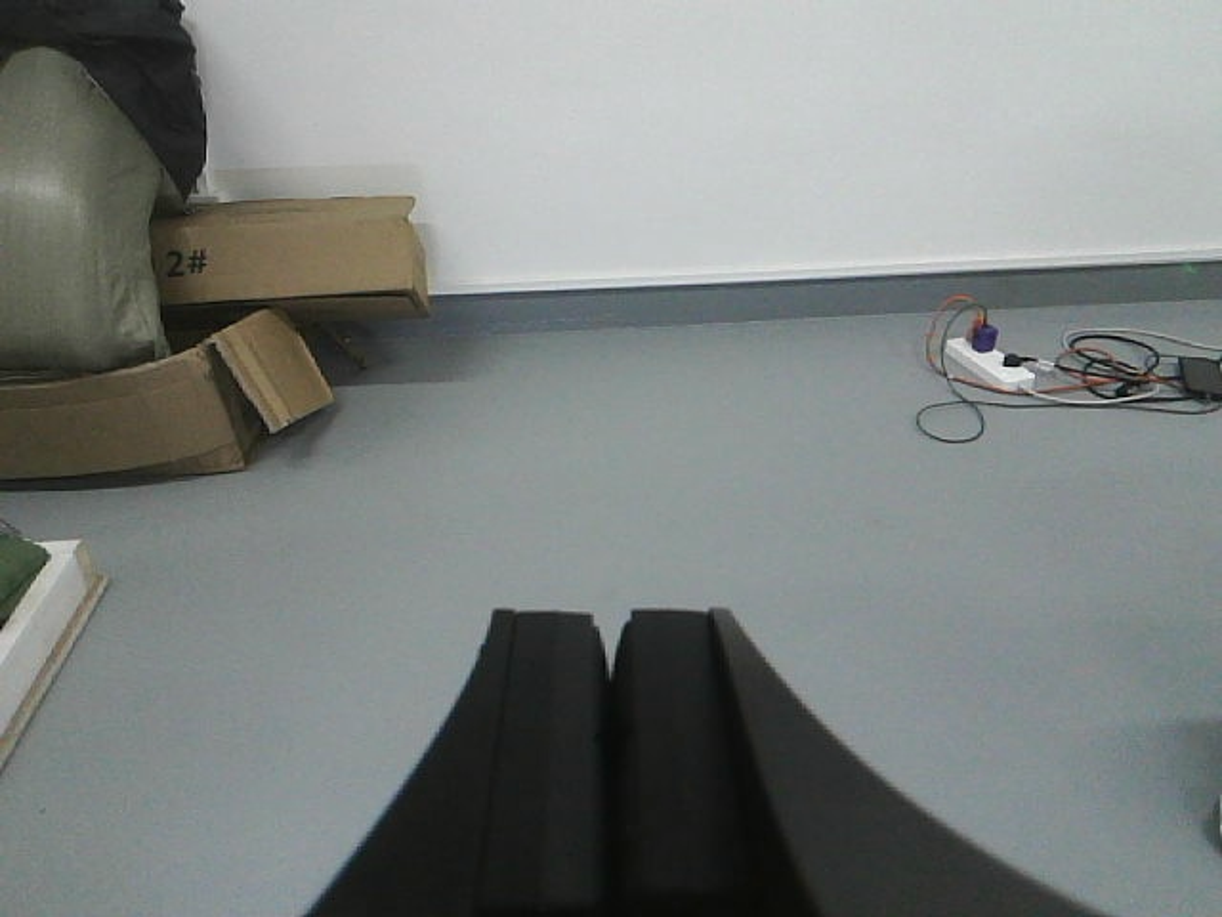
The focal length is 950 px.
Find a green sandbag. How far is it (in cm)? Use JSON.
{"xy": [83, 180], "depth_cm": 164.2}
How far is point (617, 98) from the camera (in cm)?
202.7
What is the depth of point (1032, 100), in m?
2.086
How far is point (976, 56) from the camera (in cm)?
202.5
